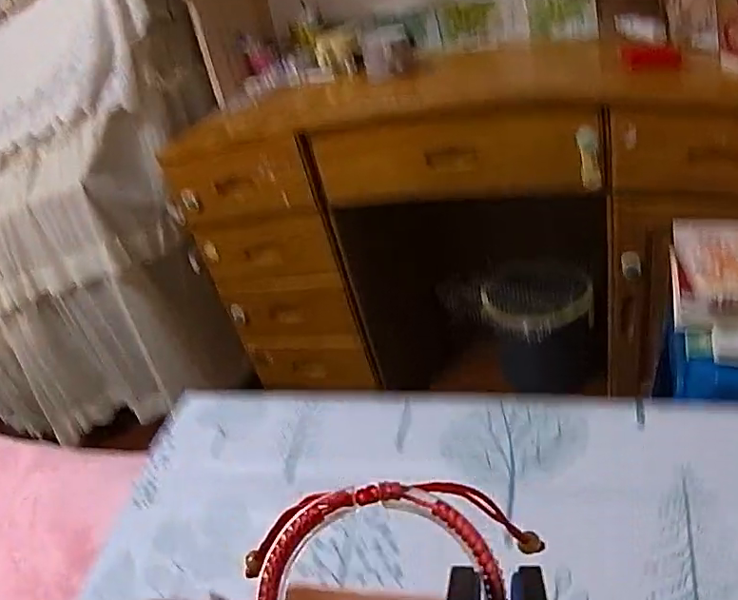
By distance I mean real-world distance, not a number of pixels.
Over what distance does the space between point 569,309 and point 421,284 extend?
1.217 ft

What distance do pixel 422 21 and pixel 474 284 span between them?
0.669 meters

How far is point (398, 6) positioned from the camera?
1.309 m

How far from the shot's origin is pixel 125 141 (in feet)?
3.861

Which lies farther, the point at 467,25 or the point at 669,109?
the point at 467,25

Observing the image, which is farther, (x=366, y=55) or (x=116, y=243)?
(x=116, y=243)

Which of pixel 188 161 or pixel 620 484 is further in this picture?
pixel 188 161

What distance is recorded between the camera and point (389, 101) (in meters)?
0.948

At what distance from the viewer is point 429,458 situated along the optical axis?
15.24 inches

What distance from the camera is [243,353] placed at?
4.901 ft

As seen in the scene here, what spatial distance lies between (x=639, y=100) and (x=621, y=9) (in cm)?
54.2

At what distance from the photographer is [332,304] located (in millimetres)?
1214

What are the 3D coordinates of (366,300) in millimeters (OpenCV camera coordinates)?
(-5, 2, 1225)

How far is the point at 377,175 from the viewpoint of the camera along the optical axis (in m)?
1.003

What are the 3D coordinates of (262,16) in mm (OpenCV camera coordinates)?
(-302, -741, 1373)

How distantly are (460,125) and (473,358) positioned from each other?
24.92 inches

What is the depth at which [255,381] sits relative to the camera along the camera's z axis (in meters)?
1.521

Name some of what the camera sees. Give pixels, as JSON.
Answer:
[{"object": "red bracelet", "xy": [387, 527]}]
